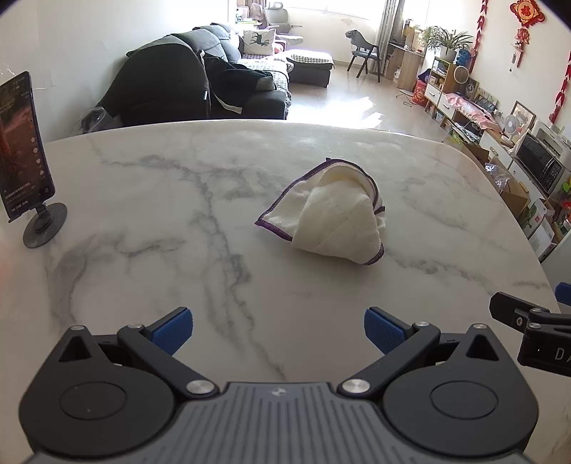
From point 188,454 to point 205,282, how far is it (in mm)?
197

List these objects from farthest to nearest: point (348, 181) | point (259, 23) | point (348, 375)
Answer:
point (259, 23) > point (348, 181) > point (348, 375)

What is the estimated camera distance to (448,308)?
0.22 metres

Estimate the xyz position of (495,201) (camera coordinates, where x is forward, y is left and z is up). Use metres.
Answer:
(0.349, -0.385, 0.079)

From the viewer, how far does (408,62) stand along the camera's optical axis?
9.680ft

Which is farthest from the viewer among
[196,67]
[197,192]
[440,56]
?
[440,56]

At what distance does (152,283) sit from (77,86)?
101.9 centimetres

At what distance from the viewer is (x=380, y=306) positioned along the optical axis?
22.1 centimetres

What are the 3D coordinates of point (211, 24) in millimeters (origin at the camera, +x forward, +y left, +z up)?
(2024, 714, 2350)

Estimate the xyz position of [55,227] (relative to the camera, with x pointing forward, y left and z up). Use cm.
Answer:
(25.2, 28.9, 2.4)

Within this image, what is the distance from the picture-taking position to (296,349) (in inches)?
7.67

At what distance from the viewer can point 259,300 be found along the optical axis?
0.22 m

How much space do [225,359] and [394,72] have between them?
480.2 centimetres

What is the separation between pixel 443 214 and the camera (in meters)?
0.31

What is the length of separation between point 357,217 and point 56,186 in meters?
0.44

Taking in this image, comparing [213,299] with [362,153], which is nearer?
[213,299]

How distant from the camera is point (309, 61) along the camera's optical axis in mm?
2505

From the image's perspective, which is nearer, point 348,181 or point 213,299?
point 213,299

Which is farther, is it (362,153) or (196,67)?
(196,67)

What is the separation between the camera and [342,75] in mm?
3357

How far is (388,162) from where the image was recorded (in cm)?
37.4

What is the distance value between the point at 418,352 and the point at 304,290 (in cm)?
16.0

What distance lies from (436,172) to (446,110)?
9.274ft
